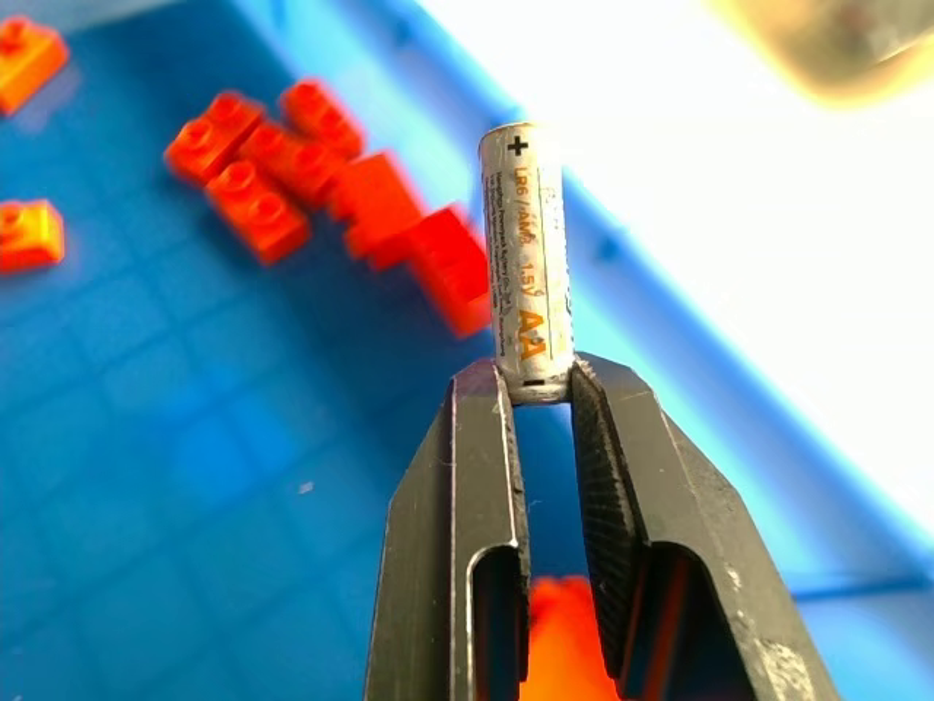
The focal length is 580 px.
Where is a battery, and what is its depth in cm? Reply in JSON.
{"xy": [529, 262], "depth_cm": 9.5}
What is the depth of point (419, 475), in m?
0.07
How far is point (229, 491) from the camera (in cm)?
15.2
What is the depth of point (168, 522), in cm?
14.7
